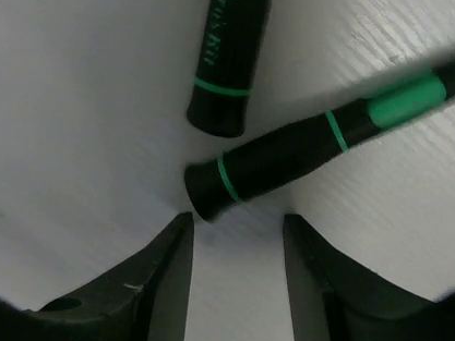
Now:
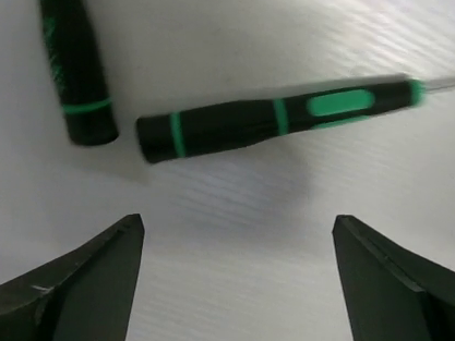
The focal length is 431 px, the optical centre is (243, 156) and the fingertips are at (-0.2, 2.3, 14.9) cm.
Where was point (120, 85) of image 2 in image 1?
[265, 80]
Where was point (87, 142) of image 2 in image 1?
[208, 129]
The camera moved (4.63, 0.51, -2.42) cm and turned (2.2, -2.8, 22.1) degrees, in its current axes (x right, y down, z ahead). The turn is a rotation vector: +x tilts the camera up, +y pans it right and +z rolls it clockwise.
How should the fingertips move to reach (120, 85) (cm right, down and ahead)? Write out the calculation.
Same point in image 1: (265, 80)
Lens distortion: small
Without the rotation = (265, 80) rotated by (-2.2, 2.8, -22.1) degrees = (258, 90)
Shift in x = 258 - 120 = 138 px
Pixels from centre = 258 - 243 = 15 px
Depth = (focal length × move right - pixels from centre × move ahead) / shift = (431 × 4.63 - 15 × (-2.42)) / 138 = (1995.53 - (-36.3)) / 138 = 2031.83 / 138 = 14.7 cm
Right of the camera = (x - centre x) × depth / focal length = (120 - 243) × 14.7 / 431 = -4.2 cm
Down from the camera = (y - centre y) × depth / focal length = (85 - 156) × 14.7 / 431 = -2.4 cm
From the fingertips = (right, down, depth) - fingertips = (-4.2, -2.4, 14.7) - (-0.2, 2.3, 14.9) = (-4.0, -4.7, -0.2) cm
Would closing now pinch that exact spot? no
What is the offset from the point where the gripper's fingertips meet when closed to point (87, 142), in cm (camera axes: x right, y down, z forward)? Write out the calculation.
Same point in image 1: (208, 129)
Lens distortion: small
Without the rotation = (208, 129) rotated by (-2.2, 2.8, -22.1) degrees = (224, 156)
Shift in x = 224 - 87 = 137 px
Pixels from centre = 224 - 243 = -19 px
Depth = (focal length × move right - pixels from centre × move ahead) / shift = (431 × 4.63 - (-19) × (-2.42)) / 137 = (1995.53 - 45.98) / 137 = 1949.55 / 137 = 14.2 cm
Right of the camera = (x - centre x) × depth / focal length = (87 - 243) × 14.2 / 431 = -5.1 cm
Down from the camera = (y - centre y) × depth / focal length = (142 - 156) × 14.2 / 431 = -0.5 cm
From the fingertips = (right, down, depth) - fingertips = (-5.1, -0.5, 14.2) - (-0.2, 2.3, 14.9) = (-4.9, -2.8, -0.7) cm
Would closing now pinch that exact spot? no
